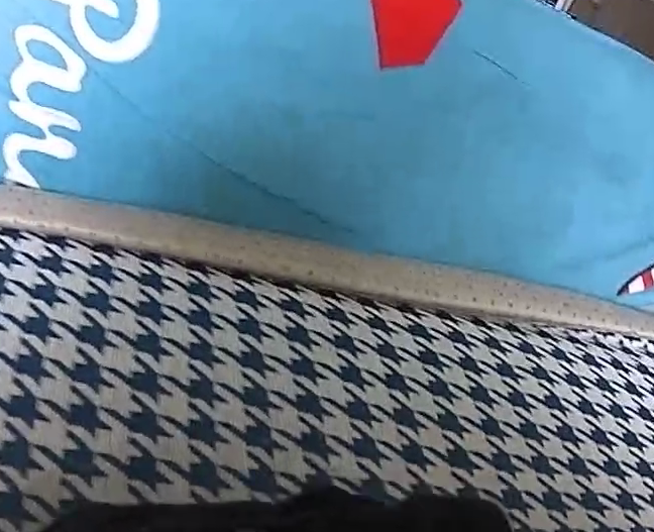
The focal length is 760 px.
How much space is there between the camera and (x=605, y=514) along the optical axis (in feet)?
1.11

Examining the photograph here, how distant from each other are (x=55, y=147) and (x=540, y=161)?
0.28 meters

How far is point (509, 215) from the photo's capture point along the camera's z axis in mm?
452

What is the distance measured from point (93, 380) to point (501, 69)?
0.920 feet

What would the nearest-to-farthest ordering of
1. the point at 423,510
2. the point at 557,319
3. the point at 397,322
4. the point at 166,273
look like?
the point at 423,510 < the point at 166,273 < the point at 397,322 < the point at 557,319

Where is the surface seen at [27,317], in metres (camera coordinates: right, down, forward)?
(-0.127, 0.019, 0.302)

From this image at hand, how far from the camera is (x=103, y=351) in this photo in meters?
0.30

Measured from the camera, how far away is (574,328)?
1.517 feet

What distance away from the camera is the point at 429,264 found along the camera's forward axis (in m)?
0.44

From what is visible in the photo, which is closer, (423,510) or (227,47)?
(423,510)

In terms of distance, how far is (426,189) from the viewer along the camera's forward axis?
1.406 feet

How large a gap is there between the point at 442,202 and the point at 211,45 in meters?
0.16

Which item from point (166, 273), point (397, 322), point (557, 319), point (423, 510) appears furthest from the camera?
point (557, 319)

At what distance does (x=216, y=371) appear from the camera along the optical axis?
1.053 feet

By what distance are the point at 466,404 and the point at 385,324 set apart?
0.06 metres

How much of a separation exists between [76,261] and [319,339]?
0.403 ft

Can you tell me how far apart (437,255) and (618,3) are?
236.2 cm

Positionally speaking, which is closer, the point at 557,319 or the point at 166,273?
the point at 166,273

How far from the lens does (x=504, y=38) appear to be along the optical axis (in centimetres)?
41.4

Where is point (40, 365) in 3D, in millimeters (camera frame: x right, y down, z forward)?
(-116, 37, 286)

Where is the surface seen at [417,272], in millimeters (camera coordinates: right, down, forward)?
(52, 3, 432)

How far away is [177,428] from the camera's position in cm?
28.8

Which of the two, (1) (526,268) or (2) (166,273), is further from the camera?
(1) (526,268)
